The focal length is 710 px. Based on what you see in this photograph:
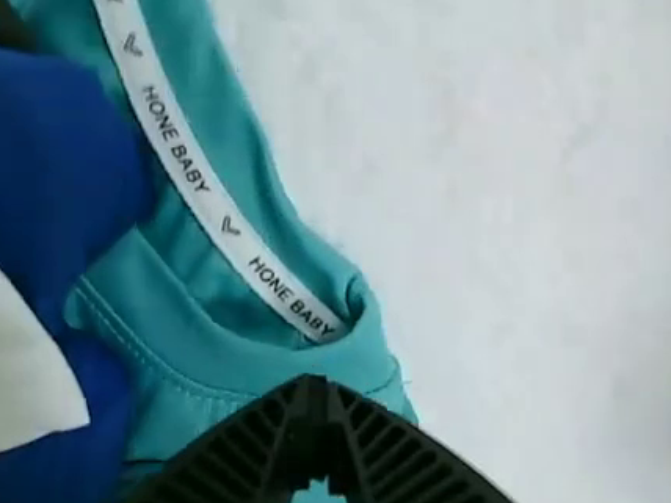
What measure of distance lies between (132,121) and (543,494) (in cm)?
14.6

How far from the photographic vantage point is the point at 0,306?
138 millimetres

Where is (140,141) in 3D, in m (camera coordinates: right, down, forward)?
(-0.047, -0.026, 0.177)

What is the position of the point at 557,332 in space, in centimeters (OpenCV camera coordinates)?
(5.8, 2.1, 18.1)

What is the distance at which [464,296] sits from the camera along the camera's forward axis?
18.2cm

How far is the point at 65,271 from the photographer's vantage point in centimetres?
15.4

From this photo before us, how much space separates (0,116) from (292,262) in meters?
0.071

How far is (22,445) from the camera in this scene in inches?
6.15

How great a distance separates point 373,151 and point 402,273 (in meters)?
0.032

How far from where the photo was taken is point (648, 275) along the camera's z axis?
17.7 centimetres

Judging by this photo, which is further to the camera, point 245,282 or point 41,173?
point 245,282

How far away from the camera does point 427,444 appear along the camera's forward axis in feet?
0.348

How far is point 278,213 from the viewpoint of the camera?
0.176 m

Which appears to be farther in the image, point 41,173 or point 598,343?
point 598,343

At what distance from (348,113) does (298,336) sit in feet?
0.188

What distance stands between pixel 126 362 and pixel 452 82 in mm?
108

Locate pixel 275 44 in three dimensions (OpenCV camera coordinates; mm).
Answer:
(-14, -50, 176)

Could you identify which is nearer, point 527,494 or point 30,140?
point 30,140

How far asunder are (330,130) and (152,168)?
0.044 m

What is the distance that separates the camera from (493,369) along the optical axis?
18.5cm

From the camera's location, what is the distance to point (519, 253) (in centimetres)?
17.9
